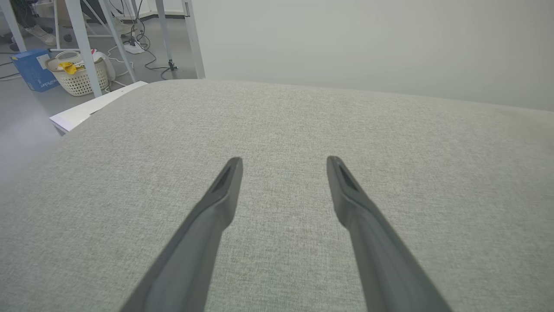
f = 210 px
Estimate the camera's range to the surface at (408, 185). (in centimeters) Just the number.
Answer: 19.4
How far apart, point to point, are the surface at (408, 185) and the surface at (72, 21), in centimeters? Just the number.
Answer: 106.7
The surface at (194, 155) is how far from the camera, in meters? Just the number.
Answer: 0.219
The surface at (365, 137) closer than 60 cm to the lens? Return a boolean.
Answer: True
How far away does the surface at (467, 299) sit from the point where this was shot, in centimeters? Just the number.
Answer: 12.9
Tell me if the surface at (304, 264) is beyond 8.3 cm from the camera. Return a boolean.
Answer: True
